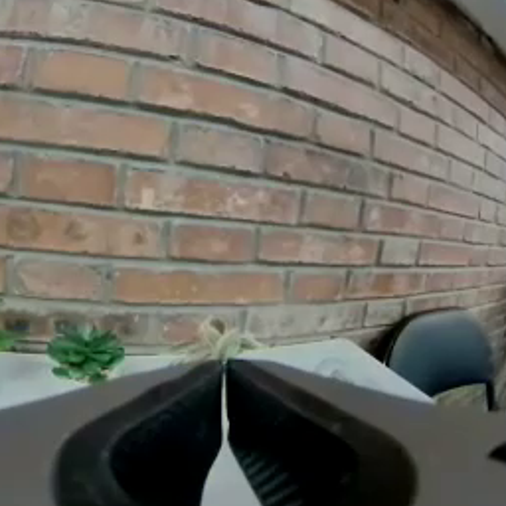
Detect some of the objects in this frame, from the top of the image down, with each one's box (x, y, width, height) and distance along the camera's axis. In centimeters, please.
- dark gray chair: [381, 308, 115, 103]; 49.3 cm
- green leafy plant: [47, 330, 78, 53]; 24.0 cm

